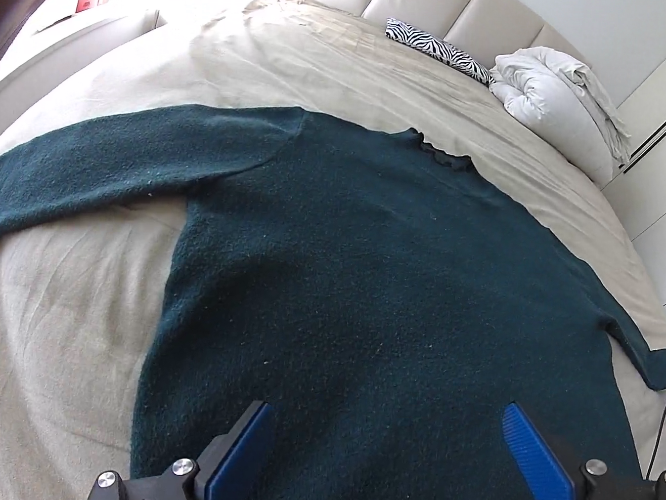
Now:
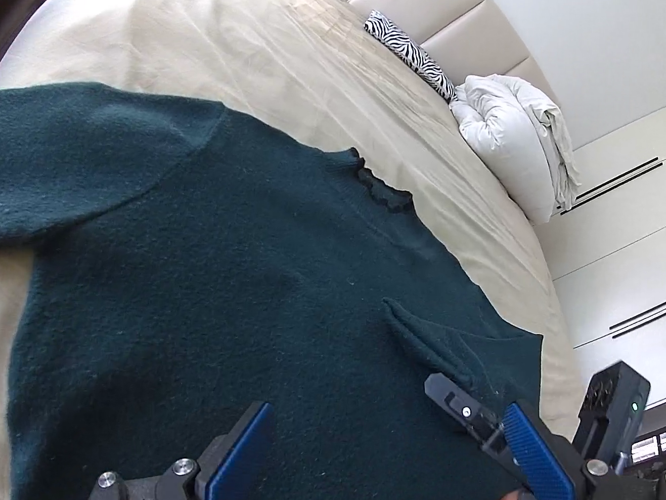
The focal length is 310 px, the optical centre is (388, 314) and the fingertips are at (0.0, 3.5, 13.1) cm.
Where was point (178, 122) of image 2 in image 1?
[273, 121]
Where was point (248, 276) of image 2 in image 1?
[354, 209]
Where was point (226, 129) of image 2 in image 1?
[311, 123]
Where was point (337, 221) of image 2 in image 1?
[413, 178]
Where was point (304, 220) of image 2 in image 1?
[388, 177]
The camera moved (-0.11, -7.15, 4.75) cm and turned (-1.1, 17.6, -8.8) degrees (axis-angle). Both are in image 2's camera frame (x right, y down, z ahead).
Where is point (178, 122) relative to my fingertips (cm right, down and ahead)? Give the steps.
Match in image 1: (273, 121)
Lens distortion: significant, but it mostly cancels in the depth
Without the rotation = (273, 121) rotated by (1.1, -17.6, 8.8) degrees = (185, 52)
Disparity in y = 52 − 122 = -70 px
Pixels from centre = 52 − 314 = -262 px
Depth = (focal length × move down − pixels from centre × move ahead) ÷ disparity = (310 × (-7.15) − (-262) × 4.75) ÷ (-70) = (-2216.5 − (-1244.5)) ÷ (-70) = -972 ÷ (-70) = 13.9 cm
Right of the camera ≈ -13.8 cm
Down from the camera ≈ -12.7 cm
From the fingertips = (right, down, depth) − fingertips = (-13.8, -12.7, 13.9) − (0.0, 3.5, 13.1) = (-13.8, -16.2, 0.8) cm
Would closing now pinch that exact spot? no
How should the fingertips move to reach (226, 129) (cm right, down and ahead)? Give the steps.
Match in image 1: (311, 123)
Lens distortion: too large to triangulate
Depth ≈ 17.4 cm
Right of the camera ≈ -11.8 cm
Down from the camera ≈ -13.5 cm
From the fingertips = (right, down, depth) − fingertips = (-11.8, -13.5, 17.4) − (0.0, 3.5, 13.1) = (-11.8, -17.0, 4.3) cm
Would closing now pinch that exact spot? no
